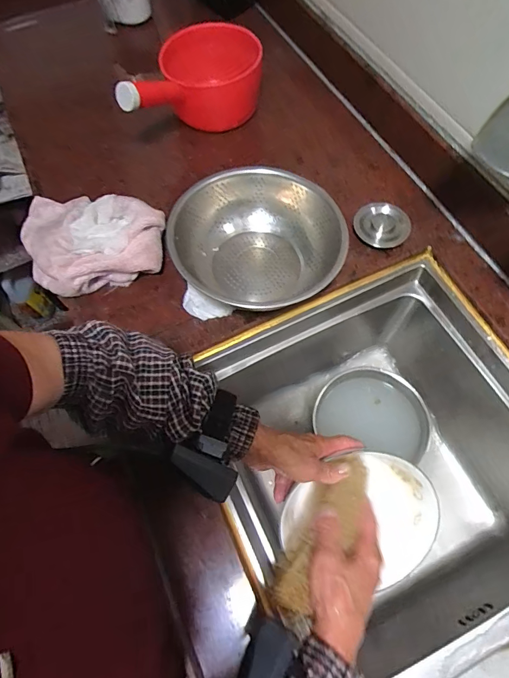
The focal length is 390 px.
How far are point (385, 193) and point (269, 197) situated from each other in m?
0.199

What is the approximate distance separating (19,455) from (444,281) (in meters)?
0.569

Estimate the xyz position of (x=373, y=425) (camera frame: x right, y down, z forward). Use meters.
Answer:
(0.192, 0.140, 0.635)

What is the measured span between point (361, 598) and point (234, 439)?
17.0 cm

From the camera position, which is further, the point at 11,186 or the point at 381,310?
the point at 11,186

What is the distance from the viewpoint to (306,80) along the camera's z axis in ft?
2.600

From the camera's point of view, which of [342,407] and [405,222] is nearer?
[405,222]

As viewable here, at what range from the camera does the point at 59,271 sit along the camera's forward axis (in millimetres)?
577

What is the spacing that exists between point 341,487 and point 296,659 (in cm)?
15.3

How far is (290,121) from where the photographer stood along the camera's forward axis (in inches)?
27.46

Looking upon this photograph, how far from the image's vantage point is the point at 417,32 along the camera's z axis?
3.384 feet

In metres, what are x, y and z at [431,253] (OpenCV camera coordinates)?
(0.272, -0.132, 0.602)

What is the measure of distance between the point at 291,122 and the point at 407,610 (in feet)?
2.624

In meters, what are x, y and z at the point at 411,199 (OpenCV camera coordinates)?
(0.258, -0.230, 0.645)

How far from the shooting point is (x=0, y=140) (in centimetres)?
101.9

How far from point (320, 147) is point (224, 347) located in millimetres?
386

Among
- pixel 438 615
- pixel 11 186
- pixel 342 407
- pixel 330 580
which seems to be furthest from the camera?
pixel 11 186

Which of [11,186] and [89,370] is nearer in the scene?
[89,370]

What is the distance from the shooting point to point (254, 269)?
59.2 cm

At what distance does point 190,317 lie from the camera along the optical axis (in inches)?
22.42

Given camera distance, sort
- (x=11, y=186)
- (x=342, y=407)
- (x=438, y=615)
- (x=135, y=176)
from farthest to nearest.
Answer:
(x=11, y=186) > (x=135, y=176) > (x=342, y=407) > (x=438, y=615)

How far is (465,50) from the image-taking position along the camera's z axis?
3.374 feet

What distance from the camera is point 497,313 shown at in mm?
549
